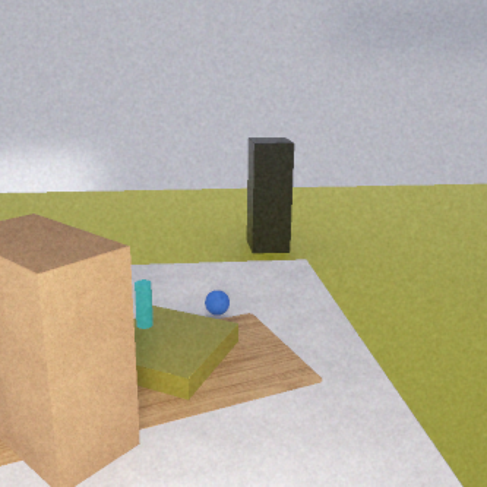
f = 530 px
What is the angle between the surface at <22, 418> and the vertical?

around 0°

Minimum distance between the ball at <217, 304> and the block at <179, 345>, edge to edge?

around 4.7 cm

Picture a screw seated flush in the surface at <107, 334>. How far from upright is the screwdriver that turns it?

around 90°

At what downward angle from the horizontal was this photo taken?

around 19°

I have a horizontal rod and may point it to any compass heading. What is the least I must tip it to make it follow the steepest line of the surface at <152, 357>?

around 0°

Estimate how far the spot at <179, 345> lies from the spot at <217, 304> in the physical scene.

around 14.1 cm

